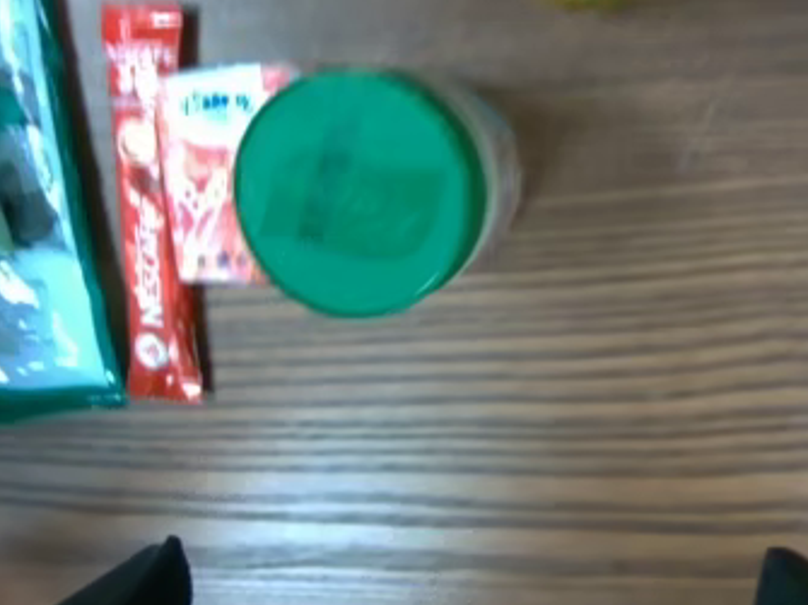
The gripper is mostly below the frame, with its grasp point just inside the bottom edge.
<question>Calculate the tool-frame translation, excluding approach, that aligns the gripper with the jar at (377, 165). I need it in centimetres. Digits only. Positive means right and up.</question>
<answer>[-2.4, 1.9]</answer>
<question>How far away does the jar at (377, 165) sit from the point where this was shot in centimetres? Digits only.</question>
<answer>19.9</answer>
